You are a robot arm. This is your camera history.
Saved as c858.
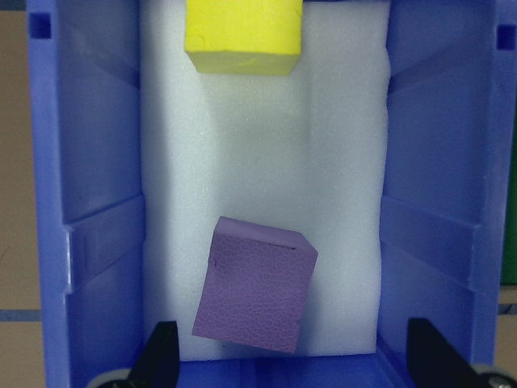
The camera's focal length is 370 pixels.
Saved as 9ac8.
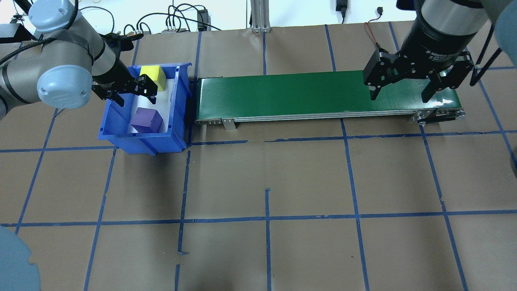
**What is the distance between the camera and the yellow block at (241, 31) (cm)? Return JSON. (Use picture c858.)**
{"answer_cm": 19.8}

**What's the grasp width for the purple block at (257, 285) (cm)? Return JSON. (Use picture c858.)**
{"answer_cm": 5.8}

